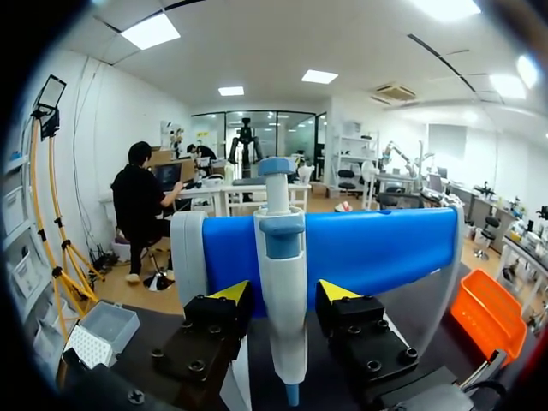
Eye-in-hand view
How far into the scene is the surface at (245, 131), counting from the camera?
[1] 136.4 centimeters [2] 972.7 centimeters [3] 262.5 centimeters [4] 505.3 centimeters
3
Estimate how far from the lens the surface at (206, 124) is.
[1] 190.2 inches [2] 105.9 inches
1
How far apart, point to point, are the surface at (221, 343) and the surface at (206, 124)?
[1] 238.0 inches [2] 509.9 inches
1
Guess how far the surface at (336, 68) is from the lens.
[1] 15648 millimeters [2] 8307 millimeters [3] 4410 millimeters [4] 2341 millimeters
4
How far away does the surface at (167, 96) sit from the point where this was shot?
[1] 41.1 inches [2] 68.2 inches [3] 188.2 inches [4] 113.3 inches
4
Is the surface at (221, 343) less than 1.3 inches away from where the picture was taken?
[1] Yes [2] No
2
